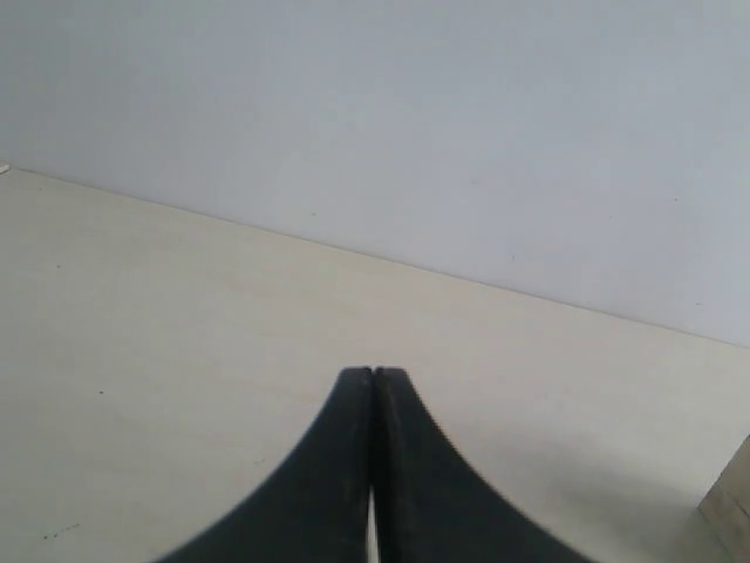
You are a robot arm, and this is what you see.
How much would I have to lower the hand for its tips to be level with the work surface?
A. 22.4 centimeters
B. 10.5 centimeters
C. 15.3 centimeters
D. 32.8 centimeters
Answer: A. 22.4 centimeters
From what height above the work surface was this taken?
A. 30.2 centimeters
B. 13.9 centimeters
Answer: A. 30.2 centimeters
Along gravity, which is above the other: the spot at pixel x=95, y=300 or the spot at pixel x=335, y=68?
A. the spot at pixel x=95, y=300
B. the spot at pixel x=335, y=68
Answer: B. the spot at pixel x=335, y=68
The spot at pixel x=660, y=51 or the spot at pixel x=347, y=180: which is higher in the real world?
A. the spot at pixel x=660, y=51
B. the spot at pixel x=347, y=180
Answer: A. the spot at pixel x=660, y=51
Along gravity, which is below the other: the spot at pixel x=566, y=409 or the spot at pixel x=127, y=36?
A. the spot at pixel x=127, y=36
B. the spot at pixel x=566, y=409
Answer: B. the spot at pixel x=566, y=409
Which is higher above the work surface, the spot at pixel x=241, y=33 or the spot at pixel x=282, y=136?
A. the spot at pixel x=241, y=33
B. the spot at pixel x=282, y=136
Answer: A. the spot at pixel x=241, y=33
